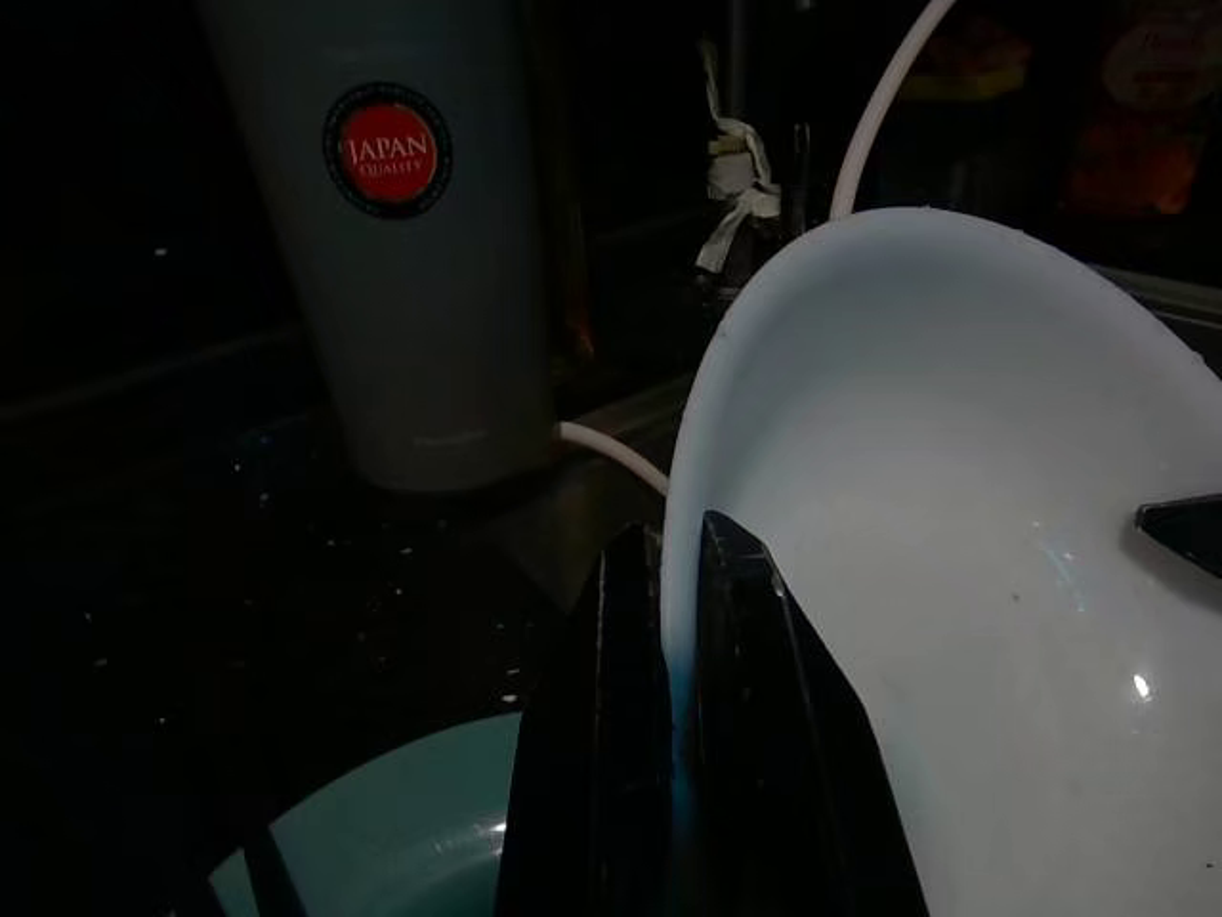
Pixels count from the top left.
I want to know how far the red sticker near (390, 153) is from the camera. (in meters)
0.292 m

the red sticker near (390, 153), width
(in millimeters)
45 mm

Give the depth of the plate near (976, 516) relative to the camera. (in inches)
5.9 in

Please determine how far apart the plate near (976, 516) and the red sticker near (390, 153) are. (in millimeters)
244 mm

